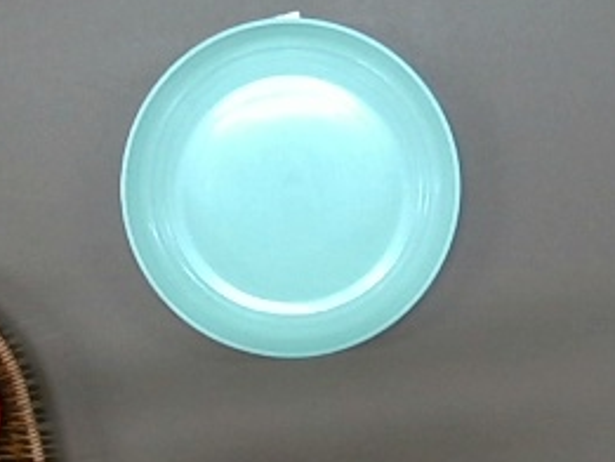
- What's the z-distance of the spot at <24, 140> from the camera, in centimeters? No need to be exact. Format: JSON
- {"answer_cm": 56}
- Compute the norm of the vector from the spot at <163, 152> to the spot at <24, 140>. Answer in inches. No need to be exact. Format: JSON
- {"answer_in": 4}
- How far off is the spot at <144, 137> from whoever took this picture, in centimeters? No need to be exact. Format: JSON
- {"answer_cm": 53}
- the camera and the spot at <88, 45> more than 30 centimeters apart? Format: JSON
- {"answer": true}
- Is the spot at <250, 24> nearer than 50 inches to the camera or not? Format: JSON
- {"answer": true}
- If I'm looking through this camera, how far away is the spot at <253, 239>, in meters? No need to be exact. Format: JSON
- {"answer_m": 0.55}
